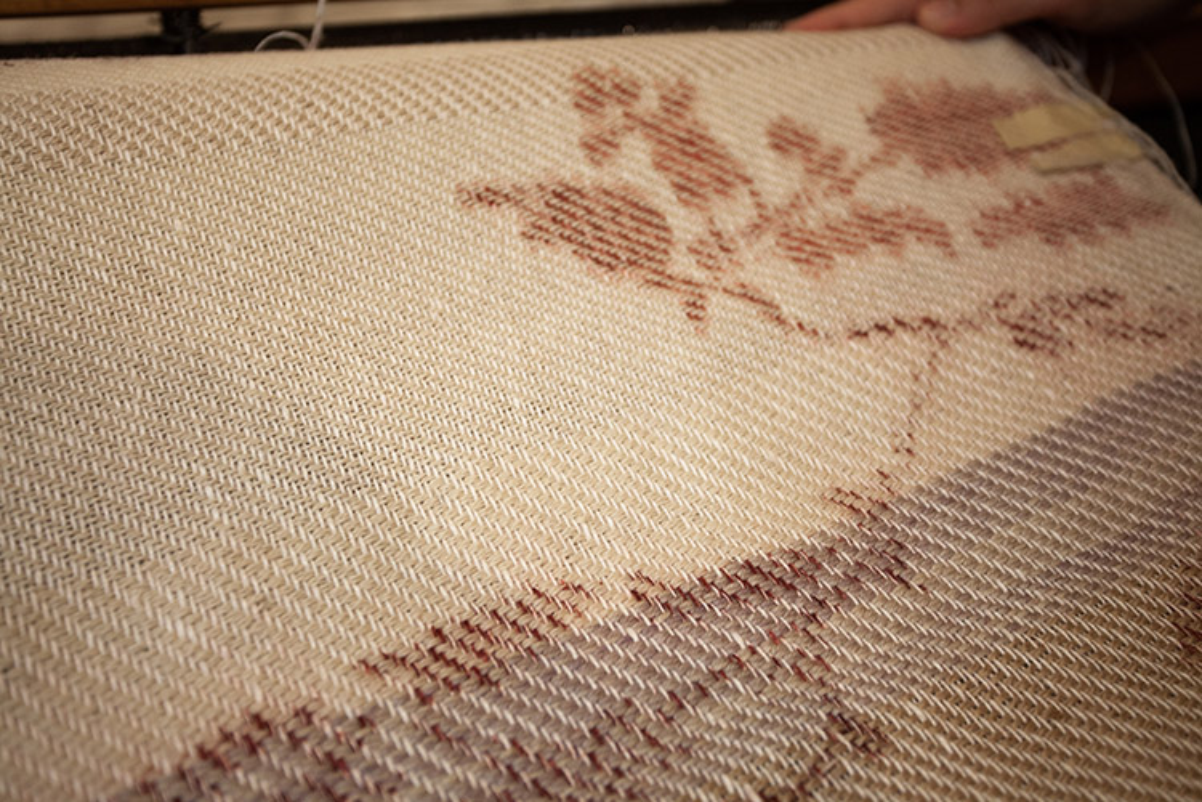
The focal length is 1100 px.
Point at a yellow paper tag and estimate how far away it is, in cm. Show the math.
Location: (1048, 124)
Opposite edges: (997, 133), (1108, 113)
Apparent size = √((1108 − 997)² + (133 − 113)²) = 113 px
Real size ≈ 5.0 cm
Distance from the camera = focal length × real size / apparent size = 1100 × 5.0 / 113 = 48.7 cm
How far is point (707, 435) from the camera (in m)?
0.377
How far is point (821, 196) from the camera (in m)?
0.441
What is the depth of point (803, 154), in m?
0.448
